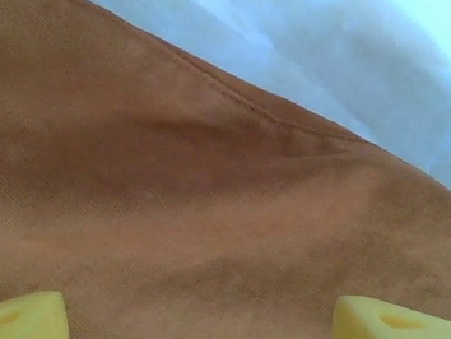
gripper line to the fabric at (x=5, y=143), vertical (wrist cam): Up by 1.4cm.
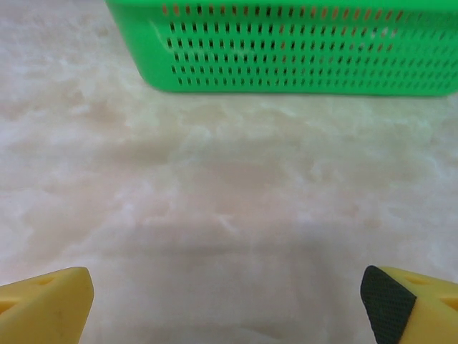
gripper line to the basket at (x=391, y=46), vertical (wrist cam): Up by 6.8cm.
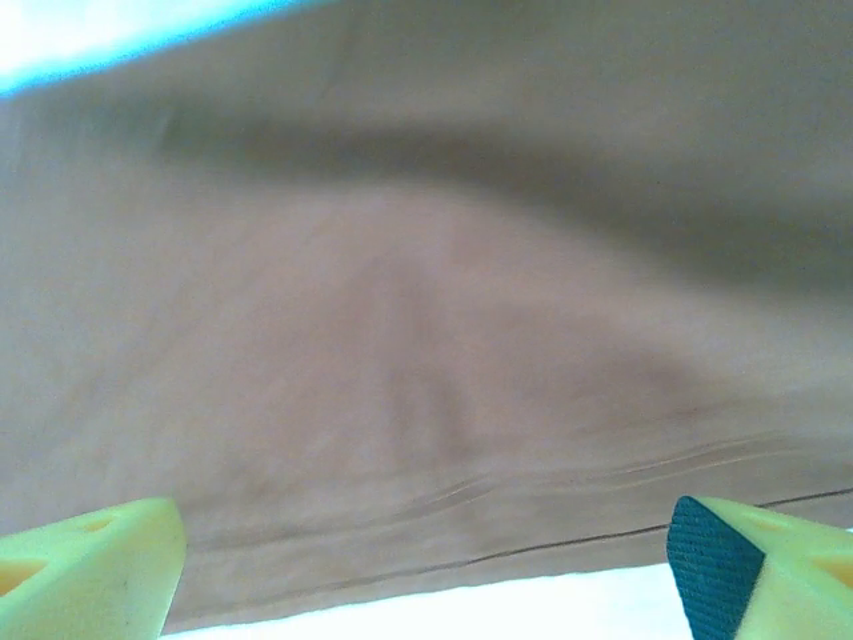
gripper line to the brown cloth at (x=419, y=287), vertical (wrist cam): Up by 0.6cm.
